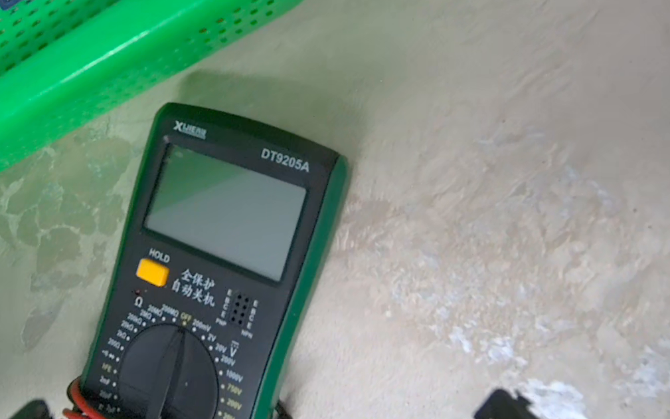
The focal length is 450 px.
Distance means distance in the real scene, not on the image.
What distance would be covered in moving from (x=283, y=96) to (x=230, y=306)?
0.090 metres

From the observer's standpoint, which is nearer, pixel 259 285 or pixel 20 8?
pixel 259 285

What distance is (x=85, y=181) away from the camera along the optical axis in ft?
0.727

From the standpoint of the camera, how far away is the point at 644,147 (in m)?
0.180

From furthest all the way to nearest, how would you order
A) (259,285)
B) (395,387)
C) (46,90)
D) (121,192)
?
(121,192) > (395,387) > (259,285) > (46,90)

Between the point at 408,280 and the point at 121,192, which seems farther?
the point at 121,192

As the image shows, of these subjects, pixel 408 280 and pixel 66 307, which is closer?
pixel 408 280

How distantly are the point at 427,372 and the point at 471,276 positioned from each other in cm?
4.0

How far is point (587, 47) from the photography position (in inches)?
7.20

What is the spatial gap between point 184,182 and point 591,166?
159mm

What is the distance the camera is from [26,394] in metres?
0.227

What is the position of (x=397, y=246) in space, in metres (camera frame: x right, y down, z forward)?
(0.025, 0.014, 0.195)

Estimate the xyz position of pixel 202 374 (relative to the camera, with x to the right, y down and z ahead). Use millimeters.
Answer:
(-54, 61, 179)

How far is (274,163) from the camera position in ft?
0.572

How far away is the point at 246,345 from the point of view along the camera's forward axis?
175 mm

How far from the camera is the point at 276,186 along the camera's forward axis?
0.573 ft

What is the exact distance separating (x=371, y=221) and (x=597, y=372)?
95mm

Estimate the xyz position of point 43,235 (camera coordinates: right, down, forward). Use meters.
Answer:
(-0.161, 0.014, 0.226)

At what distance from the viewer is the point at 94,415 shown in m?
0.177

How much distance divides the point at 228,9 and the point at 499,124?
0.122 meters

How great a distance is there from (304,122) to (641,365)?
0.151 m

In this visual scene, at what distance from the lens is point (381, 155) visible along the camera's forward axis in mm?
196

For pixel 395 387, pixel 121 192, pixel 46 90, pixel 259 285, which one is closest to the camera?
pixel 46 90
